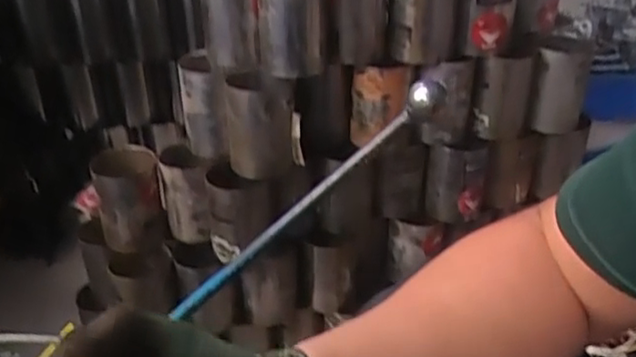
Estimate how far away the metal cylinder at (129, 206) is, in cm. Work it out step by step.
Opposite edges: (115, 147), (135, 252)
Actual span ≈ 16.1 cm
Span in the image = √((135 − 115)² + (252 − 147)²) = 107 px
Focal length ≈ 640 px
Depth = focal length × actual span ÷ span in the image = 640 × 16.1 ÷ 107 = 96.3 cm
